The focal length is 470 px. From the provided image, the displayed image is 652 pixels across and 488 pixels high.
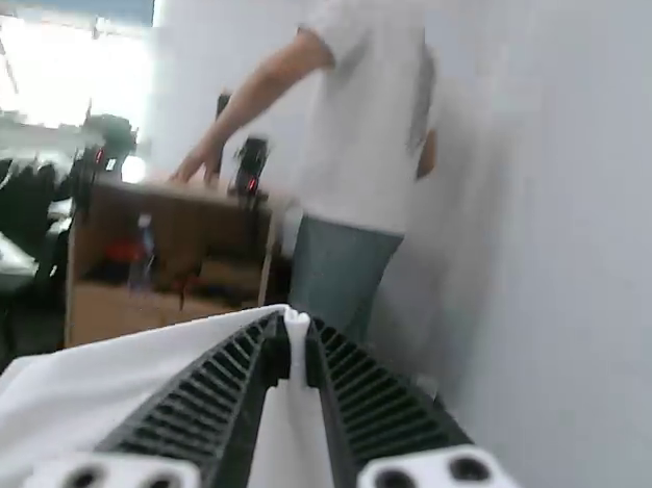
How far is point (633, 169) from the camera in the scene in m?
0.823

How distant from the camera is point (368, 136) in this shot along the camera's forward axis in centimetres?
97.9

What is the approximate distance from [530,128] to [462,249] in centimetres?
40.3

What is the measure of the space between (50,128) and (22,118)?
252 mm

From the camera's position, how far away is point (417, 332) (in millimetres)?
1640

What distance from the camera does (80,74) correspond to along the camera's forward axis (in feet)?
6.921

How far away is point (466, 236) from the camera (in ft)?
4.568

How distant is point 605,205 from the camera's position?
0.870m

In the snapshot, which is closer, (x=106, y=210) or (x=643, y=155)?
(x=643, y=155)

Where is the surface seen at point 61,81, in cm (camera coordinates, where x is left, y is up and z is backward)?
(119.0, 73.3, -212.0)

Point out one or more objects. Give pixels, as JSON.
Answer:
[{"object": "white shirt", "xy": [118, 393]}]

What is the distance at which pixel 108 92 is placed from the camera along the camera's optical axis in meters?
2.116

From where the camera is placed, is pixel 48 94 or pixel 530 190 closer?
pixel 530 190

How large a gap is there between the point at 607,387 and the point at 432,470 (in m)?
0.866

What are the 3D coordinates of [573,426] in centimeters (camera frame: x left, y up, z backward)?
(-43.6, -32.2, -84.8)

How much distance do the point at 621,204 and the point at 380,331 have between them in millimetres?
1209

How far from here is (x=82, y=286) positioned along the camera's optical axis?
1269 mm

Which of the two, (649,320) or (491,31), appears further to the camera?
(491,31)
